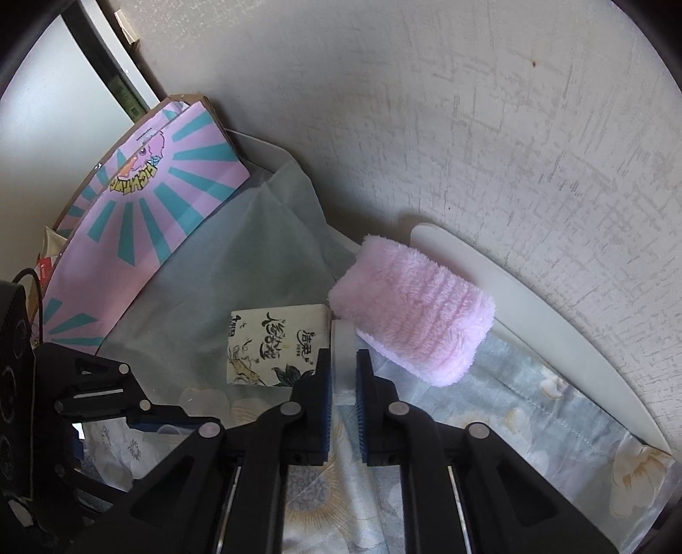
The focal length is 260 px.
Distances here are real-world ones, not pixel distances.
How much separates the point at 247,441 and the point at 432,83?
0.444ft

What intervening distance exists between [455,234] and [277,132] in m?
0.144

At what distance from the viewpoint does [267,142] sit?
0.184 metres

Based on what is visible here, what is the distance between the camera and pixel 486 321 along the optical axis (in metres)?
0.101

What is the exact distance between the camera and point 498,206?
97 millimetres

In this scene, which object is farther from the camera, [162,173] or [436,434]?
[162,173]

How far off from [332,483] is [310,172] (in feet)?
0.684

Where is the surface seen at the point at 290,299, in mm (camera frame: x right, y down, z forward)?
(-31, 6, 161)

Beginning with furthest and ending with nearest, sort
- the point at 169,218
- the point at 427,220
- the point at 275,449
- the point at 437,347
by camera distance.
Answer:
the point at 169,218 > the point at 427,220 > the point at 437,347 > the point at 275,449

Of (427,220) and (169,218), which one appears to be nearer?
(427,220)

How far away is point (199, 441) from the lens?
0.057 meters

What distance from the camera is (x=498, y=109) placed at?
61mm

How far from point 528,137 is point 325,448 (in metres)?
0.119

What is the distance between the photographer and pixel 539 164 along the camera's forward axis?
0.065 meters

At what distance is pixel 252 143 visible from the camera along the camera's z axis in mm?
197

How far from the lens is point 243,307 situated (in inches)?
6.47

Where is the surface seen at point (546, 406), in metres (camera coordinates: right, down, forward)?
(0.117, 0.067, 0.102)
